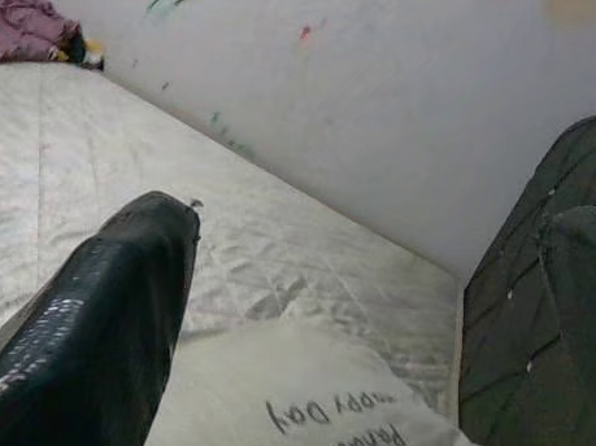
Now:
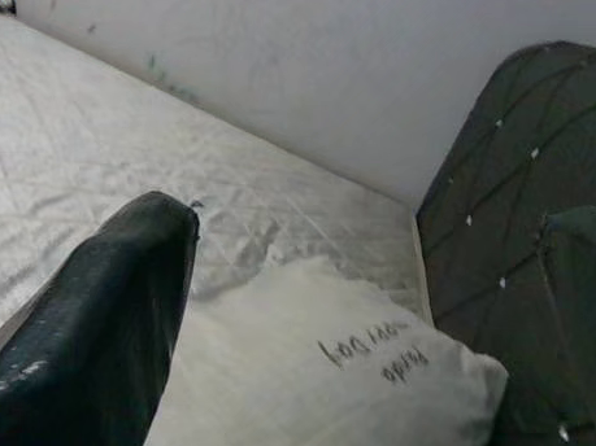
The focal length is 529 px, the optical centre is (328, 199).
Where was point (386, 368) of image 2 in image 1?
[343, 443]
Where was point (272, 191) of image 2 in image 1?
[307, 248]
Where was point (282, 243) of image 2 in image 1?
[304, 300]
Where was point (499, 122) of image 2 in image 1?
[552, 191]
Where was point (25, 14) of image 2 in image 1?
[110, 72]
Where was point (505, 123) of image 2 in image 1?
[557, 192]
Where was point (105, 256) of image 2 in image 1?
on the gripper
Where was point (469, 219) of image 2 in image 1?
[510, 293]
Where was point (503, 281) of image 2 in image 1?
[529, 365]
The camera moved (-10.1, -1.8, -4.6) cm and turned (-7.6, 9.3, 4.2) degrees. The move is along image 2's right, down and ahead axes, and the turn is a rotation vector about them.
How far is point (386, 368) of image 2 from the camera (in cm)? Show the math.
In image 1: (343, 443)
Lens distortion: small
With the camera's turn undone = (343, 443) rotated by (7.6, -9.3, -4.2) degrees = (273, 365)
Disparity in x = 273 - 386 = -113 px
Pixels from centre = 273 - 328 = -55 px
Depth = (focal length * move right - pixels from centre * move ahead) / disparity = (529 * (-10.1) - (-55) * (-4.6)) / (-113) = (-5342.9 - 253) / (-113) = -5595.9 / (-113) = 49.5 cm
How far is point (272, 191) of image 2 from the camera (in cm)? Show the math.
In image 1: (307, 248)
Lens distortion: small
With the camera's turn undone = (307, 248) rotated by (7.6, -9.3, -4.2) degrees = (221, 182)
Disparity in x = 221 - 272 = -51 px
Pixels from centre = 221 - 328 = -107 px
Depth = (focal length * move right - pixels from centre * move ahead) / disparity = (529 * (-10.1) - (-107) * (-4.6)) / (-51) = (-5342.9 - 492.2) / (-51) = -5835.1 / (-51) = 114.4 cm
